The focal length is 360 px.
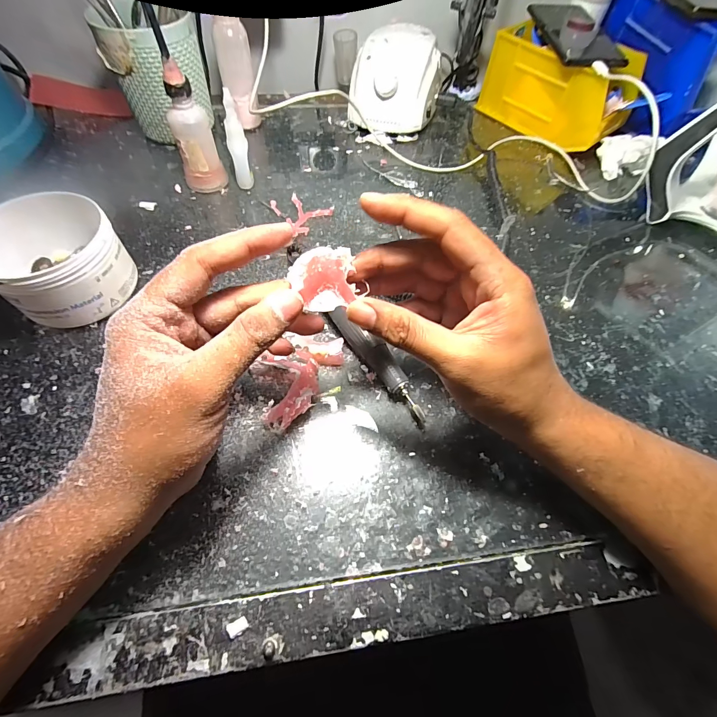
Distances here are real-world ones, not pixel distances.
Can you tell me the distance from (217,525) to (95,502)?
8.2cm

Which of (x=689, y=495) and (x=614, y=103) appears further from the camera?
(x=614, y=103)

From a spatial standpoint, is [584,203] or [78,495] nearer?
[78,495]

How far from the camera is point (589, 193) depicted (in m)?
0.421

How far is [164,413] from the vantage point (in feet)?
0.512

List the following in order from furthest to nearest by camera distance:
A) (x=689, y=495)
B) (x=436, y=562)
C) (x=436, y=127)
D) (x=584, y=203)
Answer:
(x=436, y=127) > (x=584, y=203) > (x=436, y=562) > (x=689, y=495)

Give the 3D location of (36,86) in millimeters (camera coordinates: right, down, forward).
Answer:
(-385, -325, 428)

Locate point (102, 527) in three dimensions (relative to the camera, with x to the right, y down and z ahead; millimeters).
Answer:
(-113, 74, 158)

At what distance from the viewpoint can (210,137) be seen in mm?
356

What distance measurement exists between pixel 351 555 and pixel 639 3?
73.0 centimetres

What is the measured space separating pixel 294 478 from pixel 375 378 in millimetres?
95

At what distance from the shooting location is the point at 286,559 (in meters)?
0.216

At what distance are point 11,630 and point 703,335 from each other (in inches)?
19.83

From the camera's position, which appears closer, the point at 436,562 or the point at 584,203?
the point at 436,562

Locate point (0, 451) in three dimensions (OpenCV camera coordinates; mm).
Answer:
(-239, 62, 238)

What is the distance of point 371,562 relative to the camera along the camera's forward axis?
219 millimetres

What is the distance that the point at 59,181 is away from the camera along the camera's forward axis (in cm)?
38.9

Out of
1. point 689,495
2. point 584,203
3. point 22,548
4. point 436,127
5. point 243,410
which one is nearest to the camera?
point 22,548

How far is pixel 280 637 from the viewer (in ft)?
0.649

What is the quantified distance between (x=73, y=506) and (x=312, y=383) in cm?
14.9

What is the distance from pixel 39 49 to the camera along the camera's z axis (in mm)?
479

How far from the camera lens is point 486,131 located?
1.606 ft

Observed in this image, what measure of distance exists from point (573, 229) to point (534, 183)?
0.085 meters
